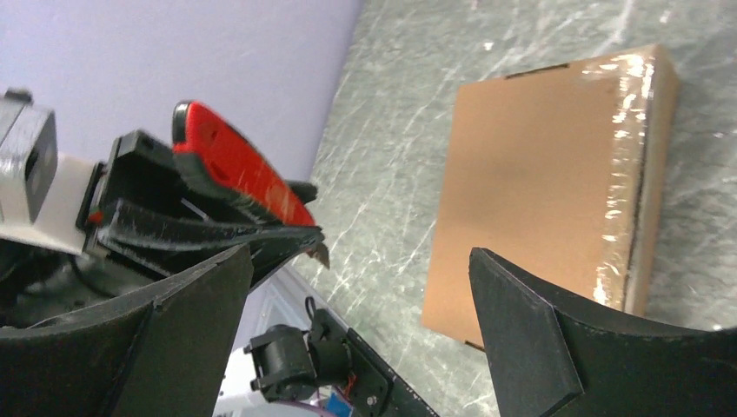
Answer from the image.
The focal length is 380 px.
### Where, left or right, would the box seen at 561,132 be in a top-bottom flipped copy of the picture?
right

### Want the box seen at 561,132 farther from the image centre? Push it from which side, left or right?
left

